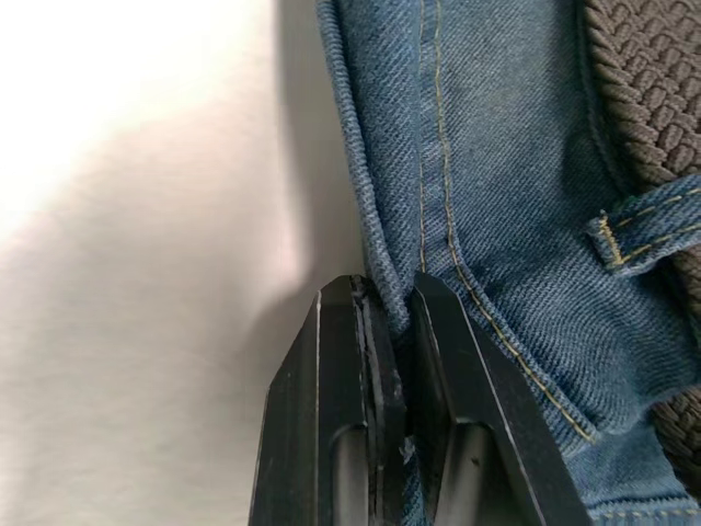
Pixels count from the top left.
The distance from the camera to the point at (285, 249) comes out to four inches.
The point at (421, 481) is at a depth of three inches.
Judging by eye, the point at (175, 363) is three inches from the camera.
